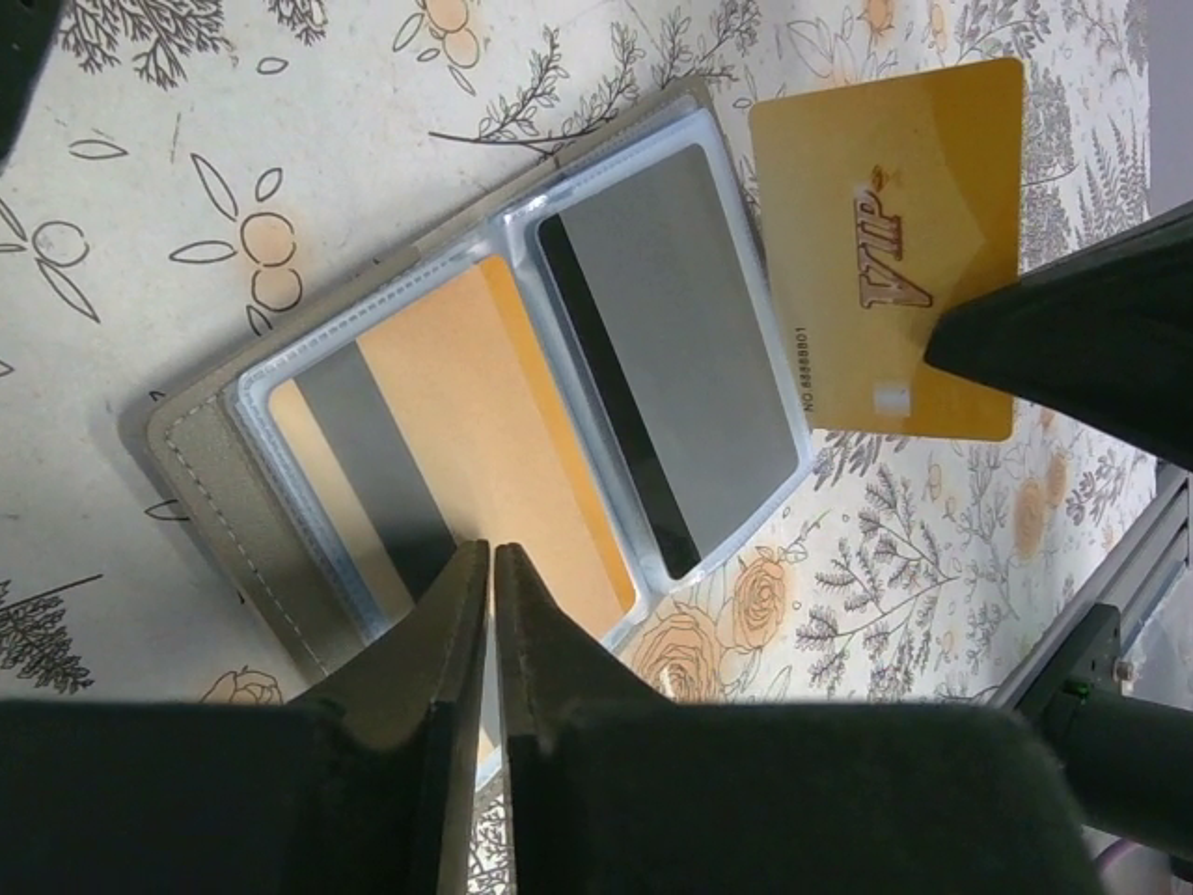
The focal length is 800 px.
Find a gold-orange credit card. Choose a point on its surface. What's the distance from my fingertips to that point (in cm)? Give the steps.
Where the fingertips would meet: at (491, 557), depth ≈ 14.9 cm
Gold-orange credit card: at (886, 153), depth ≈ 17.1 cm
Ahead = object depth - fingertip depth = 17.1 - 14.9 = 2.2 cm
Right of the fingertips ≈ 8.4 cm
Down from the fingertips ≈ -8.4 cm
Distance = √(ahead² + right² + down²) = √(2.2² + 8.4² + (-8.4)²) = 12.1 cm
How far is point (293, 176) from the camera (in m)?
0.135
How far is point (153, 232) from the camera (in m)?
0.121
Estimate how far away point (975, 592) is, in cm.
33.2
